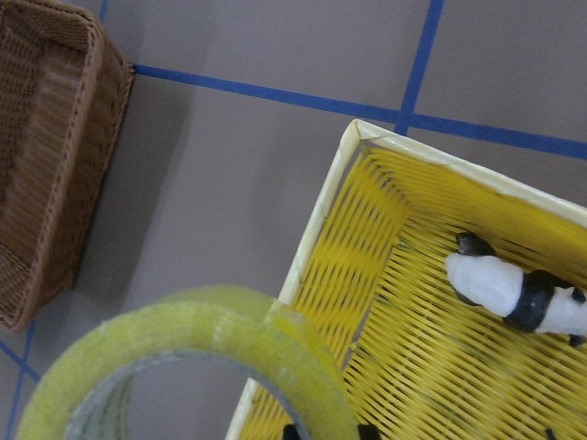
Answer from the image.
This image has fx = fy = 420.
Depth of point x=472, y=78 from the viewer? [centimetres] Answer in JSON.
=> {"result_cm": 29.4}
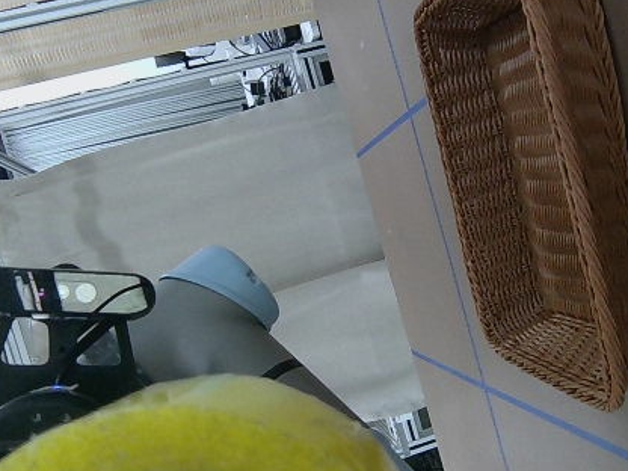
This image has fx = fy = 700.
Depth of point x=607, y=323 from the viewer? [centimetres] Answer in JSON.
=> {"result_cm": 47.8}
